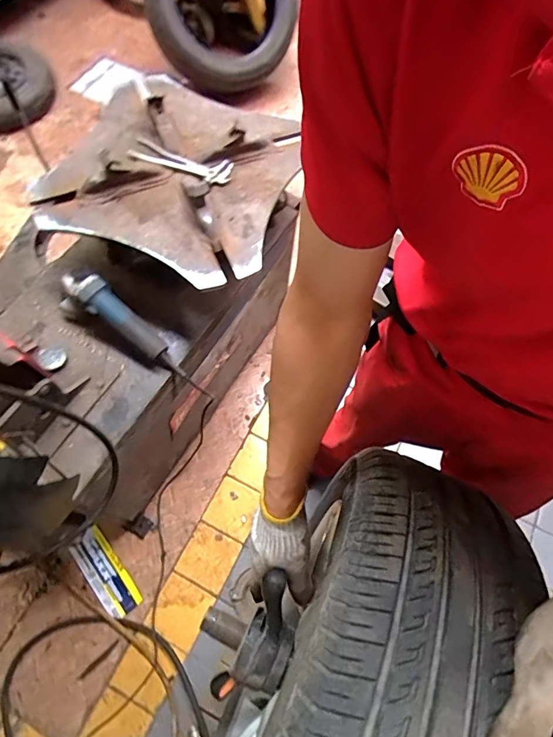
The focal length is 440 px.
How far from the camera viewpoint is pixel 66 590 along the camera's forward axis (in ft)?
4.034

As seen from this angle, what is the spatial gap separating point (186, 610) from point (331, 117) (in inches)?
51.33

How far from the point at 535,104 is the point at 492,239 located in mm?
82

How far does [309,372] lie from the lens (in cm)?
45.1

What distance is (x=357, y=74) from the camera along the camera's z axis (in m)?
0.216

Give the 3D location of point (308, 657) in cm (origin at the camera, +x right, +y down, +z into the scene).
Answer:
(2.5, 22.5, 34.0)

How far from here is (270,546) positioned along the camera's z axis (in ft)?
1.734

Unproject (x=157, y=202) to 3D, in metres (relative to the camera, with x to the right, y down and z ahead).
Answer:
(-0.255, -0.355, 0.929)

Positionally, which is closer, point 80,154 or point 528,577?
point 528,577

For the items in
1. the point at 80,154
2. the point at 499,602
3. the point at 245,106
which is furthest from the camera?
the point at 245,106

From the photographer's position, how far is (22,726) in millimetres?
1100

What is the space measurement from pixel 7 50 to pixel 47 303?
1.663 meters

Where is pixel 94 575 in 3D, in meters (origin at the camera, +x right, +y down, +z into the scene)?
(-0.524, 0.598, 1.256)

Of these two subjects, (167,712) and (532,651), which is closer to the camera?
(532,651)

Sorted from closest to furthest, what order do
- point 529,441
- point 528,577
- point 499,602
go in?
point 499,602
point 528,577
point 529,441

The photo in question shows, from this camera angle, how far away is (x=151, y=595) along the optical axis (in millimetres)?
1245

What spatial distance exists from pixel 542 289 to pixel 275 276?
1062 millimetres

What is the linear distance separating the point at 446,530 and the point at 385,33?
392 millimetres

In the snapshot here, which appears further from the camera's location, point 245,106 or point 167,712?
point 245,106

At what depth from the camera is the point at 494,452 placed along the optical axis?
1.979ft

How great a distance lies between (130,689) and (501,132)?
4.627ft

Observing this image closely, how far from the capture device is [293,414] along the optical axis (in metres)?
0.473

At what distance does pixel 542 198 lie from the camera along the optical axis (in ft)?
0.705
